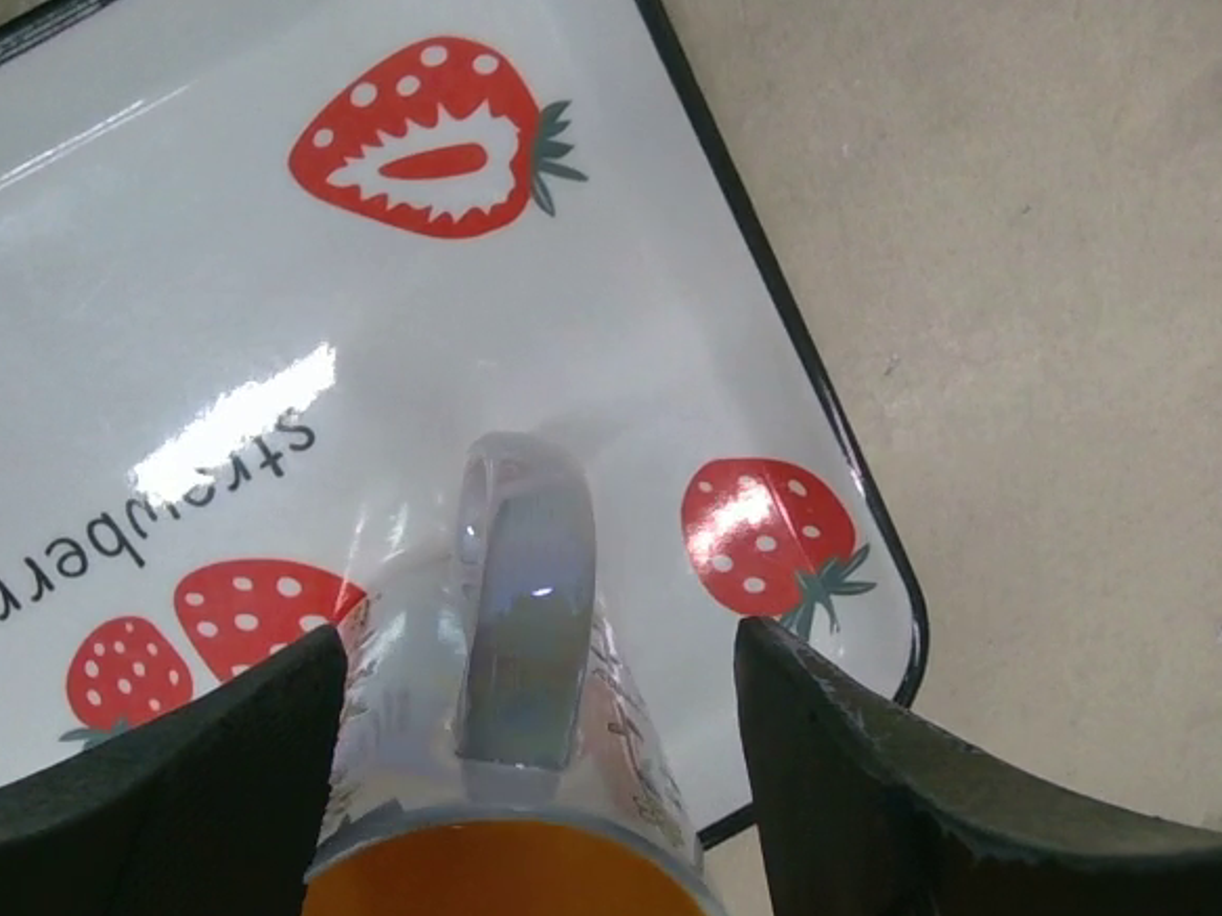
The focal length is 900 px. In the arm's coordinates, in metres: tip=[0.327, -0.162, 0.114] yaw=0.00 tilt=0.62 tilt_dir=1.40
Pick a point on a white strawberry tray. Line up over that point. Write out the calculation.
White strawberry tray: at (317, 227)
Going straight down, the gripper lands at: (547, 634)
Error right in the image ≈ -0.049 m
Error up in the image ≈ 0.069 m
Image right, in the arm's axes = (cos(yaw), sin(yaw)) = (cos(0.00), sin(0.00)) = (1.000, 0.000)
Image up, in the arm's axes = (-sin(yaw), cos(yaw)) = (0.000, 1.000)
Move = error right · image right + error up · image up = -0.049 · (1.000, 0.000) + 0.069 · (0.000, 1.000) = (-0.049, 0.069) m
Goal = tip + move = (0.327, -0.162) + (-0.049, 0.069) = (0.278, -0.093) m
Distance to move = √((-0.049)² + 0.069²) = 0.085 m
Lined up before moving (within 0.02 m)? 0.085 ≥ 0.02, so no
